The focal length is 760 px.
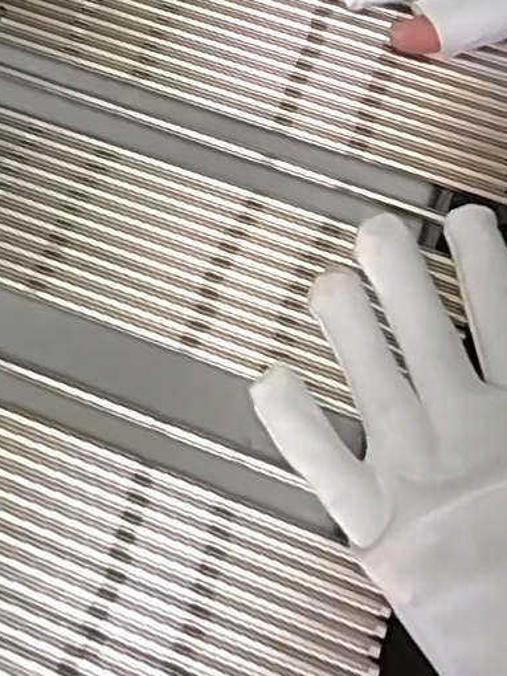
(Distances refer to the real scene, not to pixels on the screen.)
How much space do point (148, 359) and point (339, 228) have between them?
0.084 meters

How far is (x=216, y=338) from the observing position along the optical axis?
0.285m

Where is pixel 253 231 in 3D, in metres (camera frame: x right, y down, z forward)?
(0.000, -0.041, 0.285)

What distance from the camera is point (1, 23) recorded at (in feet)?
0.956

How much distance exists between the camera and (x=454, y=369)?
0.262 m

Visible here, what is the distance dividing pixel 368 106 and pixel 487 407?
11.6 cm

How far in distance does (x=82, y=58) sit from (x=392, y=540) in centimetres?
20.6

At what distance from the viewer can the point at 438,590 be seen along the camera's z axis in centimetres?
24.8

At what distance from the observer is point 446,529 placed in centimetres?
24.9

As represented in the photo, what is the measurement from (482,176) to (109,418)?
0.532 feet

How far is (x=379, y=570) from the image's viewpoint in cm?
25.7

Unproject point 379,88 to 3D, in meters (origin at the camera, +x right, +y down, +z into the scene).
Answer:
(0.049, -0.096, 0.283)

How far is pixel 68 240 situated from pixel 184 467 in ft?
0.301

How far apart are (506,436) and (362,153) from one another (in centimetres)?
11.0

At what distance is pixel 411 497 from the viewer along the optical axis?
25.4 centimetres

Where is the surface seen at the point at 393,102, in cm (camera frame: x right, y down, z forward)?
(5.4, -9.0, 28.2)

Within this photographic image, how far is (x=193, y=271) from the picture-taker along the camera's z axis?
0.286 metres

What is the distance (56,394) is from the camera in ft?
0.952
